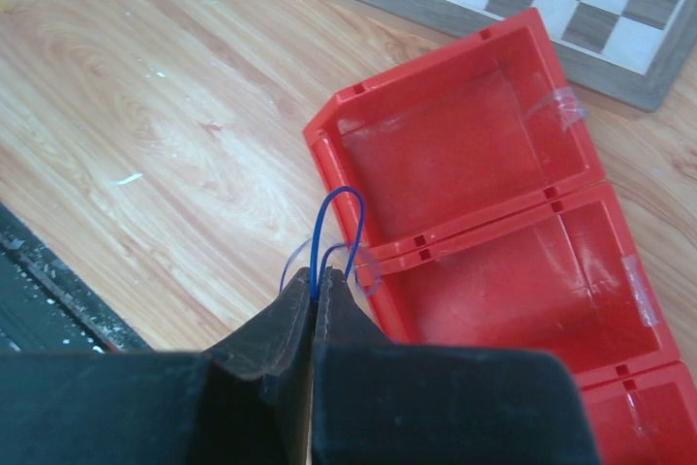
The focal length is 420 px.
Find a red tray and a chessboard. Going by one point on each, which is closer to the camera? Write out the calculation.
Red tray: pixel (456, 139), depth ≈ 34.7 cm
Chessboard: pixel (623, 41), depth ≈ 30.4 cm
Compare the depths: 30.4 < 34.7
Answer: chessboard
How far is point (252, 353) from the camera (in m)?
0.076
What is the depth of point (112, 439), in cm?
3.0
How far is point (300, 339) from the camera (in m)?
0.088
